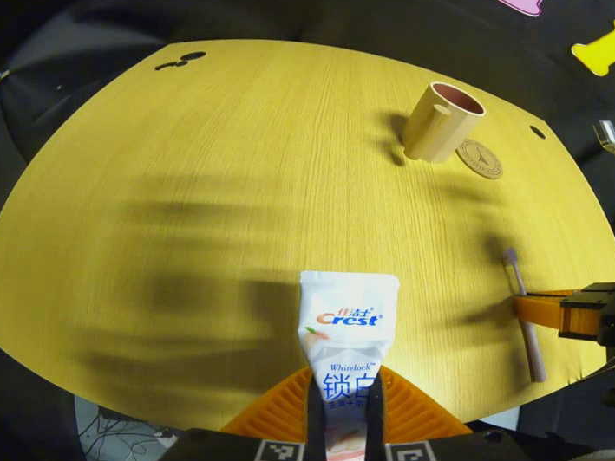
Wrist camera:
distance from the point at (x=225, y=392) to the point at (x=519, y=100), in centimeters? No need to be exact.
~87 cm
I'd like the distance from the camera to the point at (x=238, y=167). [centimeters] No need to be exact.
~27 cm
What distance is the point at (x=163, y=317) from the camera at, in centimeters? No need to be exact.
~19 cm
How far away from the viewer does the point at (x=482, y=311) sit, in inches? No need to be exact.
~9 in
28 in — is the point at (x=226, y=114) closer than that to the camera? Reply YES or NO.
YES
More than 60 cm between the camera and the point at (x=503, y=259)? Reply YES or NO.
NO
